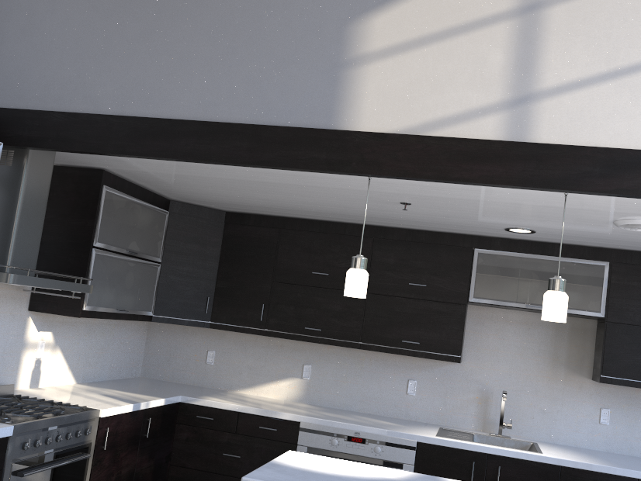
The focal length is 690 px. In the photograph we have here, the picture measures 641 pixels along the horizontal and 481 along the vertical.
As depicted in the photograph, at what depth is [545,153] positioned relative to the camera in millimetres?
2869

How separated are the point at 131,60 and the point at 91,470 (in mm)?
2235

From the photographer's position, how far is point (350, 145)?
10.1ft

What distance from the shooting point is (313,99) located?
3.17 meters

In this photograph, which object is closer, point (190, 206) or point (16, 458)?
point (16, 458)

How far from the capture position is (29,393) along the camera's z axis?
4082 millimetres

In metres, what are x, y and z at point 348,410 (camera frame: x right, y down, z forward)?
(0.21, 1.30, 5.21)

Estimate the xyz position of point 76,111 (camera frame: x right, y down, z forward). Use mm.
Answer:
(-1212, -641, 3446)

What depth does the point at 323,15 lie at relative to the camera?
3219 mm

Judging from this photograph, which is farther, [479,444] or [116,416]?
[479,444]

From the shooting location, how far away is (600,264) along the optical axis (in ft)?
15.3

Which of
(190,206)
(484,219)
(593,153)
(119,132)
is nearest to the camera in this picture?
(593,153)

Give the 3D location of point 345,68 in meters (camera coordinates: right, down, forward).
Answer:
(0.12, -0.78, 3.16)

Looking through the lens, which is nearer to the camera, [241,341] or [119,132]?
[119,132]

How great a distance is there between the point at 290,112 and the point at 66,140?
1136mm

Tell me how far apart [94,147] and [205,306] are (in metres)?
2.10

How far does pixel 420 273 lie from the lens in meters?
4.93

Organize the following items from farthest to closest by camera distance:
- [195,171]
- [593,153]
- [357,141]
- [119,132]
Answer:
[195,171] > [119,132] > [357,141] > [593,153]

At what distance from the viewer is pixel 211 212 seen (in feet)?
17.3

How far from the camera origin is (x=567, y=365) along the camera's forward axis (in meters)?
4.93

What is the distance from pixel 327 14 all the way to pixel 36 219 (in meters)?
1.90

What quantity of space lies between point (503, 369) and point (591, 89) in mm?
2664

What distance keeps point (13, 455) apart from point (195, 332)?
2.49 m
